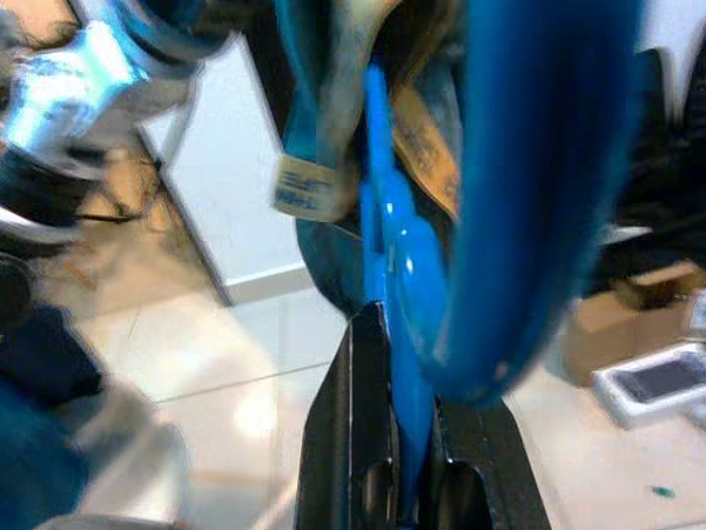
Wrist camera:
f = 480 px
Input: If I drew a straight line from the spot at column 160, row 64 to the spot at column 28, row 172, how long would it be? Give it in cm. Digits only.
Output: 11.6
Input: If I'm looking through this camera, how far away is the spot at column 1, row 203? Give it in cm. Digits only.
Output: 30.2
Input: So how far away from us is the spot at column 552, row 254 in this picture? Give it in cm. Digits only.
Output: 5.8
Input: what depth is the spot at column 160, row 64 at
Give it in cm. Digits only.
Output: 25.8
